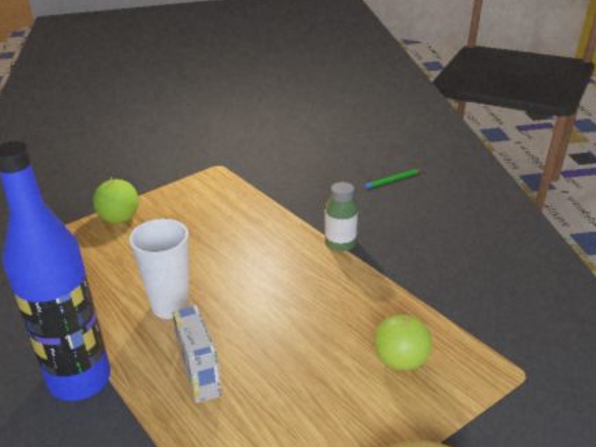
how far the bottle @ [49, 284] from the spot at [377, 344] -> 36.1 cm
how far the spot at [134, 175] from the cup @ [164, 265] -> 40.5 cm
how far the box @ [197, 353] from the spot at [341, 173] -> 52.5 cm
